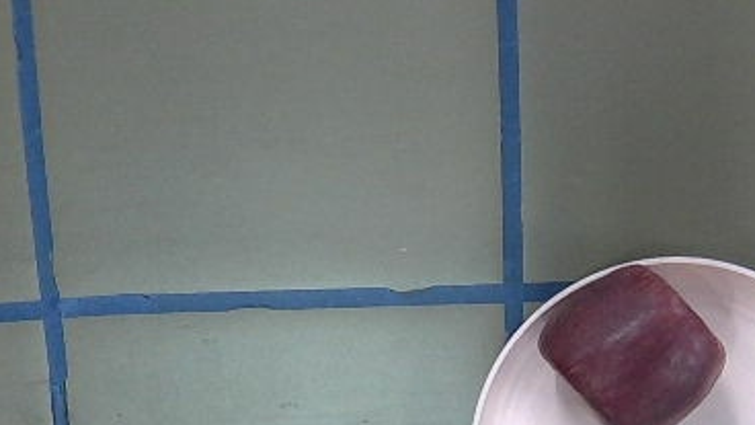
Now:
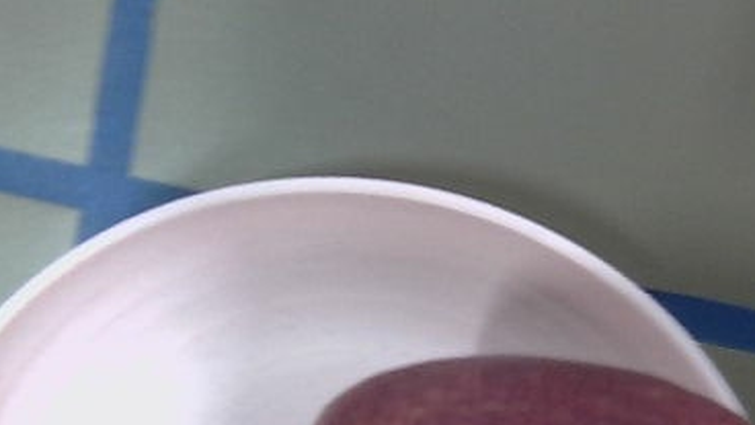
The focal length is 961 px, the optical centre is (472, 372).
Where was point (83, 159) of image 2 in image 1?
[502, 278]
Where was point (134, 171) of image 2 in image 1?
[525, 279]
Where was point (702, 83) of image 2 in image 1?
out of view
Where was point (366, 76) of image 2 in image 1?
[620, 215]
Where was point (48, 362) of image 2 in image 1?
[516, 368]
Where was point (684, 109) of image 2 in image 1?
out of view
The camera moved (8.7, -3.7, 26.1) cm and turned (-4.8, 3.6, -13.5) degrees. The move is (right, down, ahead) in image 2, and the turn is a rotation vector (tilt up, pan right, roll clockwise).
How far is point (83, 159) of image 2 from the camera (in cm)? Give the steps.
Match in image 1: (502, 278)
Lens distortion: small
Corrected for the turn = (502, 278) rotated by (4.8, -3.6, 13.5) degrees = (473, 199)
Shift in x = 473 - 83 = 390 px
Pixels from centre = 473 - 472 = 1 px
Depth = (focal length * move right - pixels from centre * move ahead) / shift = (961 * 8.7 - 1 * 26.1) / 390 = (8360.7 - 26.1) / 390 = 8334.6 / 390 = 21.4 cm
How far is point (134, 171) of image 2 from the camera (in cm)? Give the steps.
Match in image 1: (525, 279)
Lens distortion: small
Corrected for the turn = (525, 279) rotated by (4.8, -3.6, 13.5) degrees = (495, 206)
Shift in x = 495 - 134 = 361 px
Pixels from centre = 495 - 472 = 23 px
Depth = (focal length * move right - pixels from centre * move ahead) / shift = (961 * 8.7 - 23 * 26.1) / 361 = (8360.7 - 600.3) / 361 = 7760.4 / 361 = 21.5 cm
